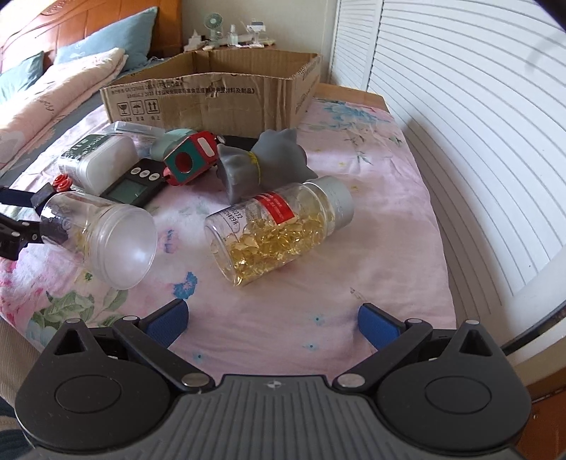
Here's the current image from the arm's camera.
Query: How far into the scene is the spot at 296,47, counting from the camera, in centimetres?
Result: Depth: 122.5 centimetres.
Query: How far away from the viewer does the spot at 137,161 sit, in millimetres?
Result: Estimated at 238 millimetres.
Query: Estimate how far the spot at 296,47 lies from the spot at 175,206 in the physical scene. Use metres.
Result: That's roughly 1.520 metres.
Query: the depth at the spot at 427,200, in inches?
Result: Close to 8.7 inches.
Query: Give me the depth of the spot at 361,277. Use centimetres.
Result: It's roughly 16.4 centimetres from the lens.
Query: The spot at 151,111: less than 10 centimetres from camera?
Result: no
